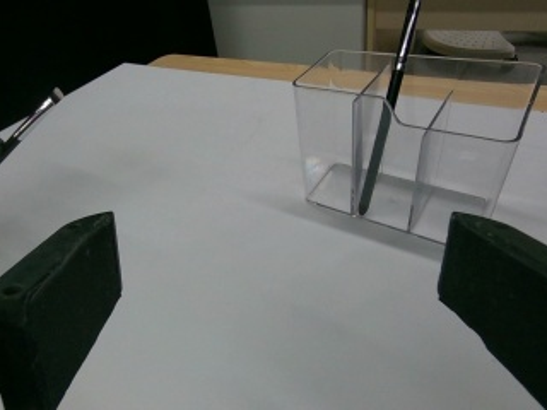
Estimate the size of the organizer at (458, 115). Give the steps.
True size ~ 12.4 cm
Opposite edges: (299, 139), (514, 154)
Size in the image = sqrt((514 - 299)**2 + (154 - 139)**2) = 216 px
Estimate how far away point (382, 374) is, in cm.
19.3
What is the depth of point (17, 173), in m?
0.425
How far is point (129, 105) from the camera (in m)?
0.515
